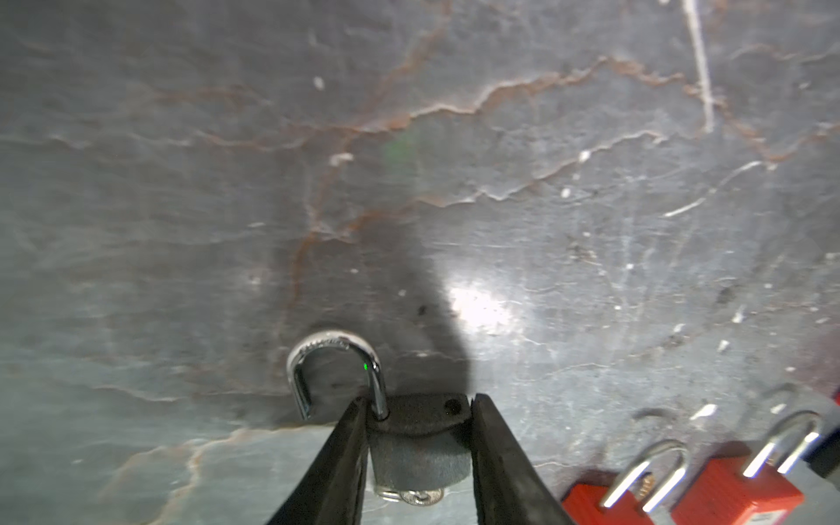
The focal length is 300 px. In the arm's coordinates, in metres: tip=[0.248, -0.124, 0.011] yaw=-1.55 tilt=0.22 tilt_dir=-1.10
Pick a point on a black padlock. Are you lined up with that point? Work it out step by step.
Black padlock: pixel (421, 449)
Spot straight below the gripper: (416, 419)
Gap right in the picture ~ 0.000 m
Gap up in the picture ~ -0.001 m
Picture right, in the arm's axes = (cos(yaw), sin(yaw)) = (cos(-1.55), sin(-1.55)) = (0.021, -1.000)
Picture up, in the arm's axes = (-sin(yaw), cos(yaw)) = (1.000, 0.021)
Move = gap right * picture right + gap up * picture up = 0.000 * (0.021, -1.000) + (-0.001) * (1.000, 0.021) = (-0.001, 0.000) m
Goal = tip + move = (0.248, -0.124) + (-0.001, 0.000) = (0.247, -0.124) m
Distance to move = sqrt((-0.001)**2 + 0.000**2) = 0.001 m
Lined up (within 0.02 m)? 0.001 < 0.02, so yes
